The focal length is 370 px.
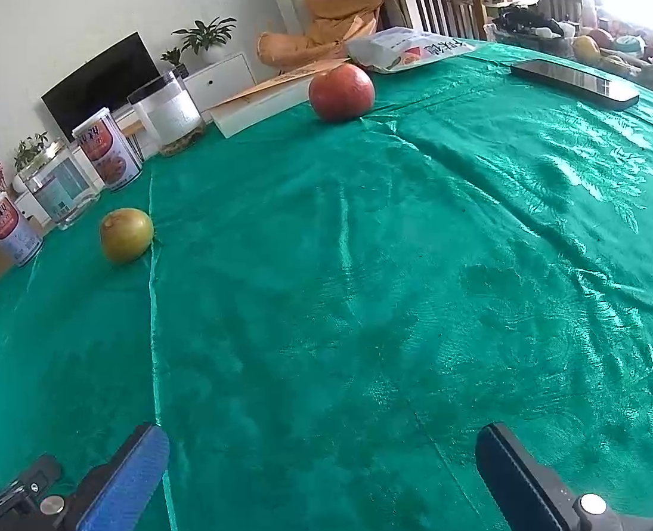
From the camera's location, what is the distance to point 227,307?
21.5 centimetres

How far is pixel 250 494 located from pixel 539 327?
0.482ft

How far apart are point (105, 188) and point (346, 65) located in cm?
42.4

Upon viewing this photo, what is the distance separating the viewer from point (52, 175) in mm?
422

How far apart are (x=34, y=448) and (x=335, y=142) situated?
36.3 cm

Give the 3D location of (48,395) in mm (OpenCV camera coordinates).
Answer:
(-218, 92, 213)

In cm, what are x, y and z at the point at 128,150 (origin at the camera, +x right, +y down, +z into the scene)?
(-29.1, -18.3, 47.5)

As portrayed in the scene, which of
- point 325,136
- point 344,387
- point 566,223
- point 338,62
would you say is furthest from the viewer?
point 338,62

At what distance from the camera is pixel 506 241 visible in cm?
18.7

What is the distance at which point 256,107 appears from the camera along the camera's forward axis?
0.454m

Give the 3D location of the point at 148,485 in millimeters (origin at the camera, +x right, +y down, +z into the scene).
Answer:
(-53, 63, 85)

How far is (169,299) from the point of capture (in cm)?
24.1

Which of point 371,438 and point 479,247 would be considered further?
point 479,247

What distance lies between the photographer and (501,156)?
0.249m

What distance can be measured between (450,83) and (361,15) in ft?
5.973

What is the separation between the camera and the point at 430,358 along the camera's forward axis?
15.2cm

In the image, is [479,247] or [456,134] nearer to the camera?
[479,247]

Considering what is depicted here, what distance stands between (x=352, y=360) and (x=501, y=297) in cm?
7.9

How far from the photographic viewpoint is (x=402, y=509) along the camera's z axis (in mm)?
109

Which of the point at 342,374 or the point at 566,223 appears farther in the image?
the point at 566,223

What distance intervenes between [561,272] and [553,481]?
0.414ft

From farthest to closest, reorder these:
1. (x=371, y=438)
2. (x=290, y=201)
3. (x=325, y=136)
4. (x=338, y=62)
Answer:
(x=338, y=62) → (x=325, y=136) → (x=290, y=201) → (x=371, y=438)

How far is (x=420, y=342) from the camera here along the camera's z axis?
0.524 ft
